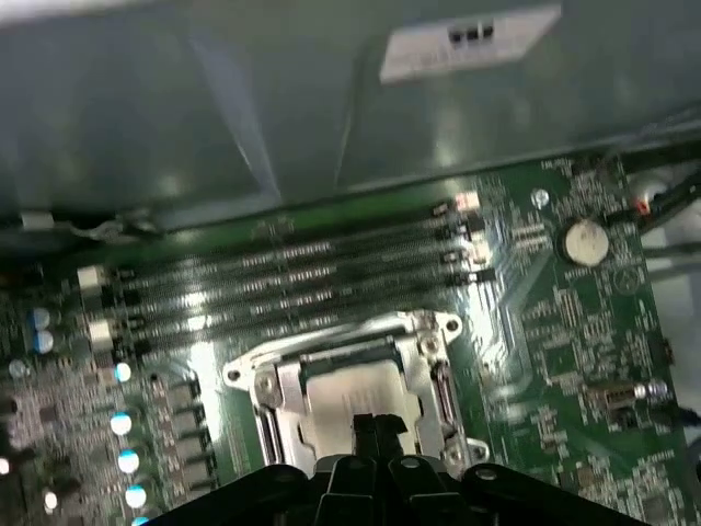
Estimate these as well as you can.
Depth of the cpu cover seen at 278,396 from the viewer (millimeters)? 176 mm
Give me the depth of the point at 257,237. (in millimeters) 181 mm
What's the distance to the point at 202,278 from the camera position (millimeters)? 178 mm
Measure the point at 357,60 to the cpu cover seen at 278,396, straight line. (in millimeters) 136 mm
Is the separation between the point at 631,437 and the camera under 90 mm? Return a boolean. false
